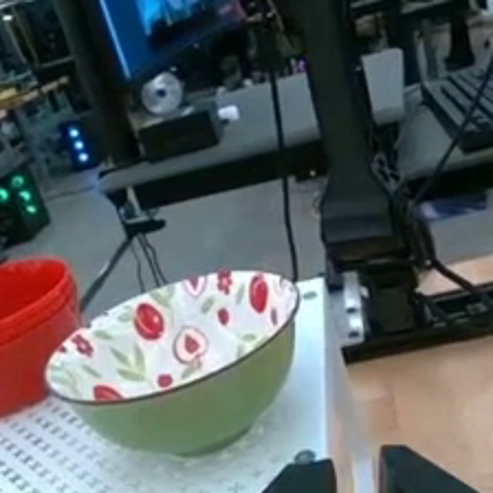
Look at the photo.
**Question:** width of the top floral bowl at pixel (203, 326)? [m] Roughly is fine. Tell me briefly.
**Answer:** 0.10m or so.

